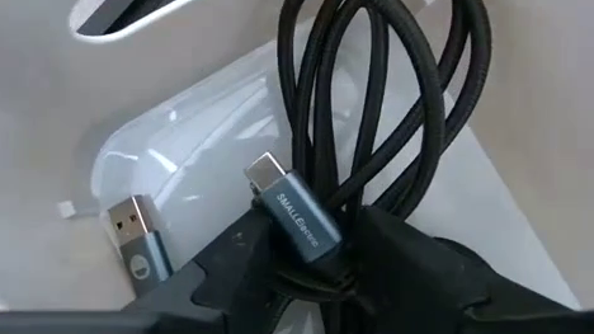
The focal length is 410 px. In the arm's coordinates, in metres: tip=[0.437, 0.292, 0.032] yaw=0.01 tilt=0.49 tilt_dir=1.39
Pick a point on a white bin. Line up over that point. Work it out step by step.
White bin: pixel (3, 94)
Where the gripper would land: (314, 228)
Gap right in the image ≈ -0.066 m
Gap up in the image ≈ 0.027 m
Image right, in the arm's axes = (cos(yaw), sin(yaw)) = (cos(0.01), sin(0.01)) = (1.000, 0.010)
Image up, in the arm's axes = (-sin(yaw), cos(yaw)) = (-0.010, 1.000)
Move = gap right × image right + gap up × image up = -0.066 × (1.000, 0.010) + 0.027 × (-0.010, 1.000) = (-0.066, 0.026) m
New position = tip + move = (0.437, 0.292) + (-0.066, 0.026) = (0.371, 0.318) m
Distance to move = √((-0.066)² + 0.026²) = 0.071 m
Lined up already (within 0.02 m)? 0.071 ≥ 0.02, so no
